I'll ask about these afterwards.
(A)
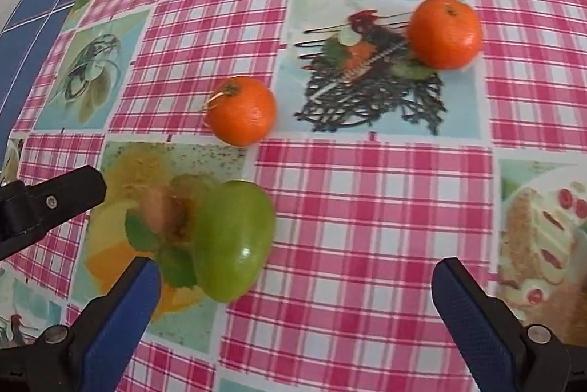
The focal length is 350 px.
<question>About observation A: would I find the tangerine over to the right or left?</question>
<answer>right</answer>
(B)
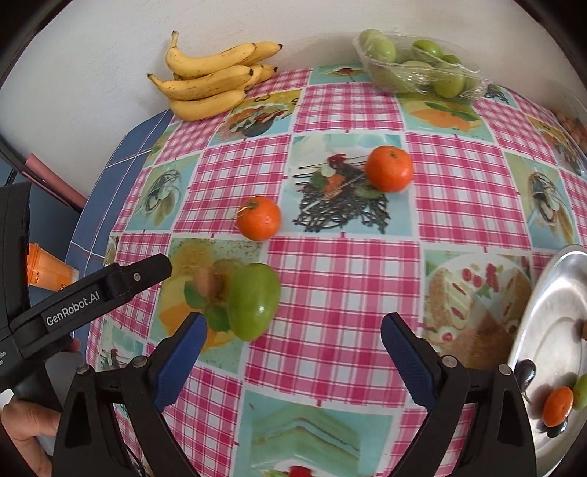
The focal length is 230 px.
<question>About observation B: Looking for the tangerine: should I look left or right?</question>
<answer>right</answer>
